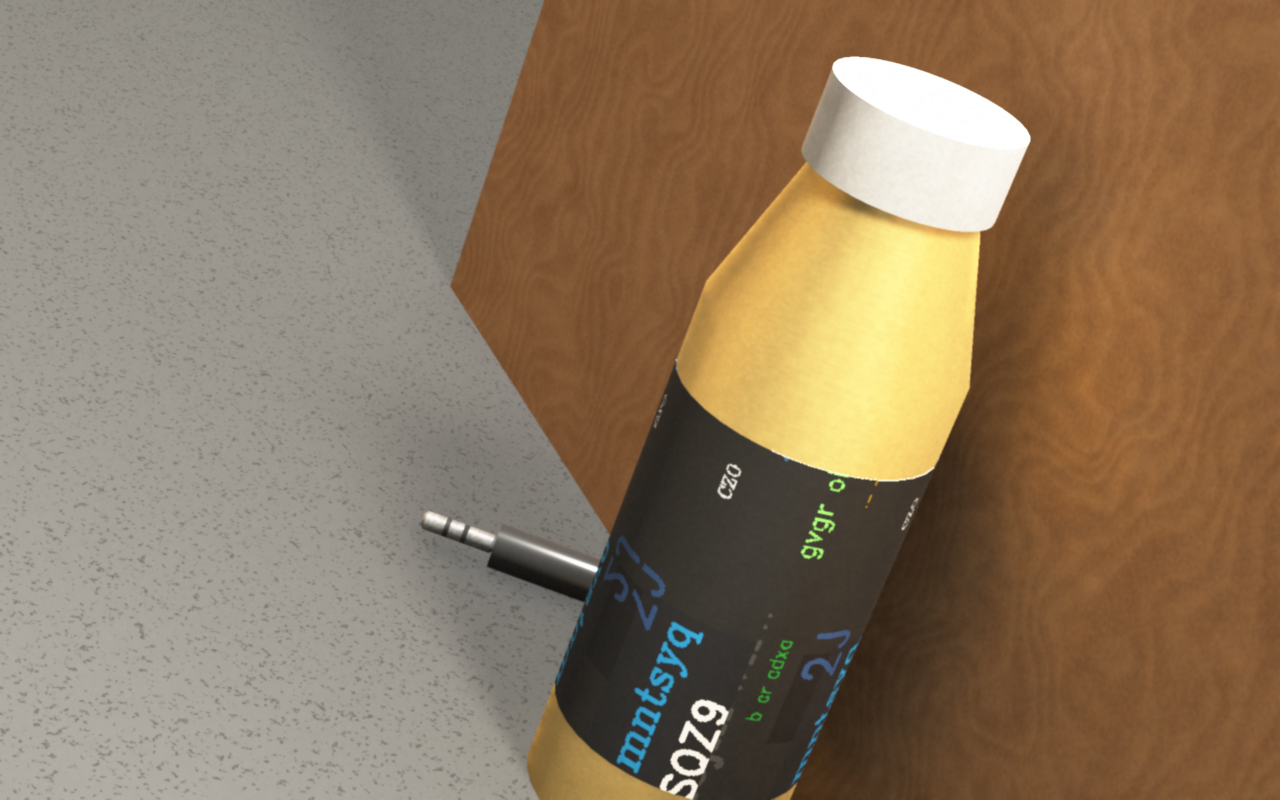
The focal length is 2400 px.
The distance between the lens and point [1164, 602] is 33 centimeters.
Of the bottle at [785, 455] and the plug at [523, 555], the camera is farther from the plug.
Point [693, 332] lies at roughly 35 centimeters from the camera.
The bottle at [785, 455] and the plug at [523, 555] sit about 10 centimeters from each other.
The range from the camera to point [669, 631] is 36 centimeters.
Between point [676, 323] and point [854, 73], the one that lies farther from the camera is point [676, 323].
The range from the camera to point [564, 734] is 38 centimeters.
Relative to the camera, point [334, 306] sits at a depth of 52 centimeters.
